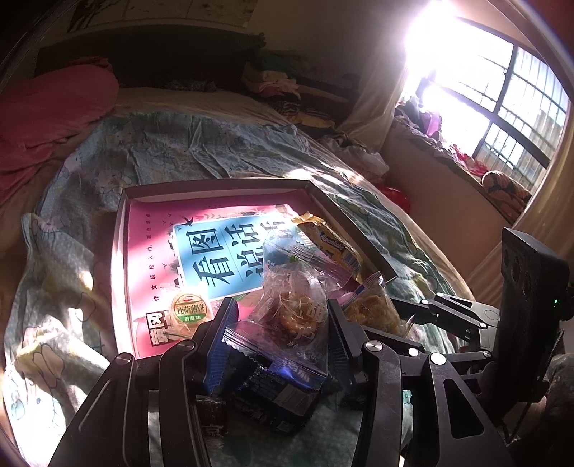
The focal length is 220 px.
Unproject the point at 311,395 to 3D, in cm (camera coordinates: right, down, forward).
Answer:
(2.1, 10.5, 13.1)

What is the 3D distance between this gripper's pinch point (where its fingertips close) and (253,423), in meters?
0.107

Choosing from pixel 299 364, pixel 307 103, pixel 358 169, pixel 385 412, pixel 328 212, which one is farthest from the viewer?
pixel 307 103

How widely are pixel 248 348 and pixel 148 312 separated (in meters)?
0.119

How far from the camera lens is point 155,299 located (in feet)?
0.585

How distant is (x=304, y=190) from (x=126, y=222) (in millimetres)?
286

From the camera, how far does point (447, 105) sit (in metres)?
1.476

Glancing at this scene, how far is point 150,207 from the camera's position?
256 millimetres

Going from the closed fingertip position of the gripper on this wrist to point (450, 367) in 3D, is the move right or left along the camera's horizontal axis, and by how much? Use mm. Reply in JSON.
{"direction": "right", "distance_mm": 62}

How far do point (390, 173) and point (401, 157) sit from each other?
0.575ft

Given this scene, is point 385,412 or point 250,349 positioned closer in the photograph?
point 385,412

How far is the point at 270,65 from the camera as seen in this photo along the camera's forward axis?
4.271 ft

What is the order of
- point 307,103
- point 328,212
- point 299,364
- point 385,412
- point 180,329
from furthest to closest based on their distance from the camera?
1. point 307,103
2. point 328,212
3. point 180,329
4. point 299,364
5. point 385,412

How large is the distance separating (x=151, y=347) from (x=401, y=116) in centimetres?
220.7

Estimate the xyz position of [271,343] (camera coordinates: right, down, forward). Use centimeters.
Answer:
(-0.6, 5.0, 10.5)

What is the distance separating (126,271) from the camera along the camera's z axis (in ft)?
0.603

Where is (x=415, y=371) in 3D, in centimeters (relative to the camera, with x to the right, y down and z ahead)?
(5.0, 4.6, 6.2)

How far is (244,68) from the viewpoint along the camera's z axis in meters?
1.448

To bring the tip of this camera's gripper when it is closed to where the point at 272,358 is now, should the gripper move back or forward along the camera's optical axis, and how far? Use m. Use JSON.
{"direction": "back", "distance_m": 0.028}

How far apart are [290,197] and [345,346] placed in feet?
1.023

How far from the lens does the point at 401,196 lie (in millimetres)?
1427

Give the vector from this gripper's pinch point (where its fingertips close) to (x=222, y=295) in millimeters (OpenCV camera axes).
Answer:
(-58, 13, 76)

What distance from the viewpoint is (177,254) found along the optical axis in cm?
22.4

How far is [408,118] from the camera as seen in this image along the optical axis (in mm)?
1578

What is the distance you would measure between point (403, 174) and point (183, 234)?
175.9cm

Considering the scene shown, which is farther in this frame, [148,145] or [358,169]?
[358,169]

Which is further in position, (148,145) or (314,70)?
(314,70)
